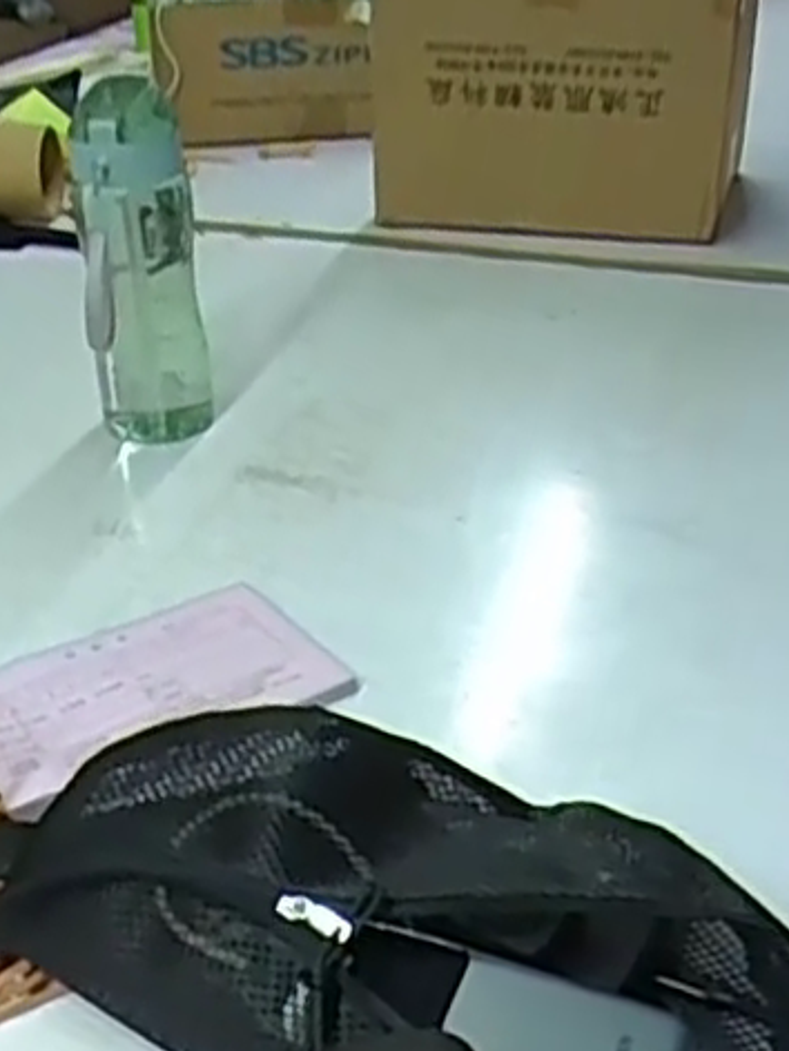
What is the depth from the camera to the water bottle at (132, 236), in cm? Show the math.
Opposite edges: (118, 73), (158, 444)
True size across the line of sight ≈ 23.1 cm
Apparent size = sqrt((158 - 118)^2 + (444 - 73)^2) = 373 px
Focal length ≈ 1360 px
Depth = focal length * true size / apparent size = 1360 * 23.1 / 373 = 84.2 cm
